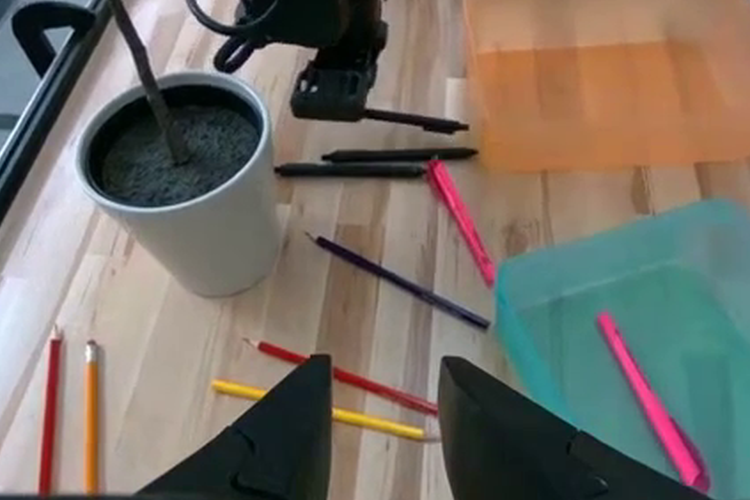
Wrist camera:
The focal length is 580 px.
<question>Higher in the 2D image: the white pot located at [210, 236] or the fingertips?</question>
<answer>the white pot located at [210, 236]</answer>
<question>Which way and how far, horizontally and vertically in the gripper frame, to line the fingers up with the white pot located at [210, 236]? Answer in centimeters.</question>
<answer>10.1 centimeters to the left; 4.7 centimeters down</answer>
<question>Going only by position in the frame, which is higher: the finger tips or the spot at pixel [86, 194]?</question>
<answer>the spot at pixel [86, 194]</answer>
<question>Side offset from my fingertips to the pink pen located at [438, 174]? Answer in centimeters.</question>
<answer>7.5 centimeters to the right</answer>
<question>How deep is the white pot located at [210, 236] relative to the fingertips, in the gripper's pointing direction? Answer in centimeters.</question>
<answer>28.2 centimeters</answer>
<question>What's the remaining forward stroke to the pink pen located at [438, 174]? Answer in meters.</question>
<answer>0.424 meters</answer>
